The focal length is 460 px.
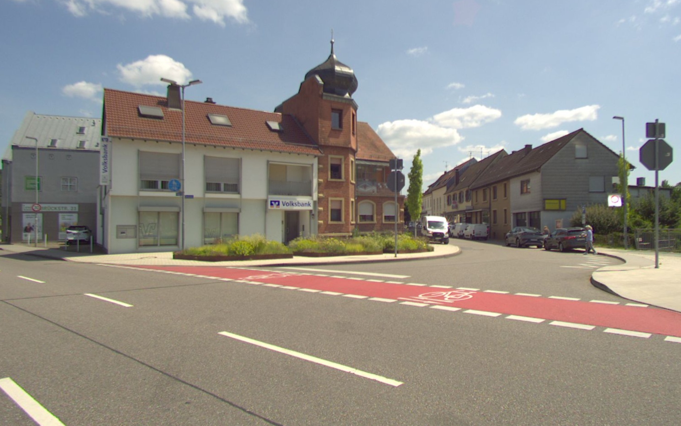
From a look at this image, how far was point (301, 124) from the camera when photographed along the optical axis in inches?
1275

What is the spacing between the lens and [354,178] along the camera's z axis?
109ft

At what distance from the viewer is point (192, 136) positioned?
26242 mm

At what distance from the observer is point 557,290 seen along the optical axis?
9564 millimetres

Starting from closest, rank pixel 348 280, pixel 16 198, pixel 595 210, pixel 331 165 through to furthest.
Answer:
pixel 348 280 → pixel 331 165 → pixel 595 210 → pixel 16 198

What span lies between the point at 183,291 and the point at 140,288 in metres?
1.39

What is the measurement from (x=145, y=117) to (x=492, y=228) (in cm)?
3945

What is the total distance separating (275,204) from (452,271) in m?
16.6

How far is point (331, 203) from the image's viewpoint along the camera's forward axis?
31.0 m

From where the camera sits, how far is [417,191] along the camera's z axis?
3119cm

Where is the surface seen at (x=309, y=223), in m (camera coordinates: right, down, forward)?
(-2.04, 0.70, 30.25)

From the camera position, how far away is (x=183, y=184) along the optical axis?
25.9m

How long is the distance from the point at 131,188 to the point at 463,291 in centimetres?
2049

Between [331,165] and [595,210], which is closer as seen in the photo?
[331,165]

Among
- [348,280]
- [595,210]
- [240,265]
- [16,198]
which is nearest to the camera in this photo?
[348,280]

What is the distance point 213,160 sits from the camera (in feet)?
88.4

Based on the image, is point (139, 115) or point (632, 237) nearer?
point (139, 115)

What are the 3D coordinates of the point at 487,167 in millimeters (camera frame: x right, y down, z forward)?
(19998, -6093, 61428)

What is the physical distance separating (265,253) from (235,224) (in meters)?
9.64

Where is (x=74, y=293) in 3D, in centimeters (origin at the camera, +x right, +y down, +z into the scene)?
(-602, 177, 1055)

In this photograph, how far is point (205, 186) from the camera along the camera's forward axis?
2663cm

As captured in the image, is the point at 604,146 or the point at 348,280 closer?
the point at 348,280

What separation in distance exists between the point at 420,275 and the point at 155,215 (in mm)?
18106
